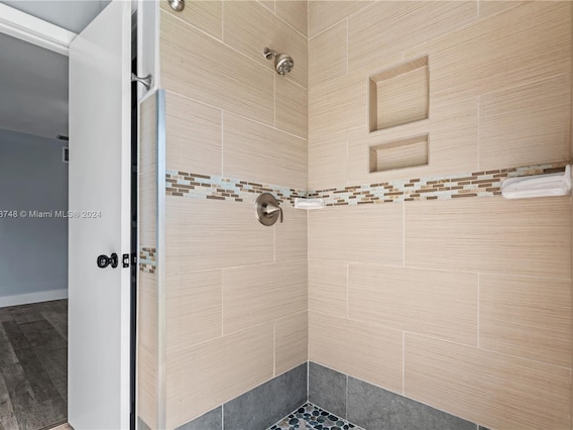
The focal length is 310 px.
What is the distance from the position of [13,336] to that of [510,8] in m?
4.32

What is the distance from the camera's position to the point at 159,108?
1.14 m

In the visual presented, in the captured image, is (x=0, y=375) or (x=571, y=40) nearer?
(x=571, y=40)

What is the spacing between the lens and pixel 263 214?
1475 mm

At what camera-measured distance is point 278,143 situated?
157cm

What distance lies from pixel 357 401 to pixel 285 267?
0.73 meters

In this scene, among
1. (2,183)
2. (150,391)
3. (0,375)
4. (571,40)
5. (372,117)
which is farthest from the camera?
(2,183)

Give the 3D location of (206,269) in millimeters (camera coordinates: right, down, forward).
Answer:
(-323, 218, 1246)

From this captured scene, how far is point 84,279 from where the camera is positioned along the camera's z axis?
148cm

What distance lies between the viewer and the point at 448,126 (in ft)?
4.02

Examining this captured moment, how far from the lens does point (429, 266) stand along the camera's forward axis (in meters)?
1.26

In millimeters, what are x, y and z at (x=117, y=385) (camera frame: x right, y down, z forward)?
(-671, 676, 1235)

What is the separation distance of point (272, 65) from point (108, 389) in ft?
5.39

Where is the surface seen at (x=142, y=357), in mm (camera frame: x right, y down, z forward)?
(-558, 555, 1205)

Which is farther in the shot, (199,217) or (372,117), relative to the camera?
(372,117)

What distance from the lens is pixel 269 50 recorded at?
1469mm

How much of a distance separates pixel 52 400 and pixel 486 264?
95.2 inches

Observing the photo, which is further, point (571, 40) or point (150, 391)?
point (150, 391)

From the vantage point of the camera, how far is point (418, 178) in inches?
51.2

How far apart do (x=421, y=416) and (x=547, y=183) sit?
3.40 ft

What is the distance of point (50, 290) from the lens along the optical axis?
175 inches

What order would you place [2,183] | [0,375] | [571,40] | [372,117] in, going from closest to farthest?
[571,40] < [372,117] < [0,375] < [2,183]

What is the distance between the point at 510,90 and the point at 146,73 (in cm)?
136
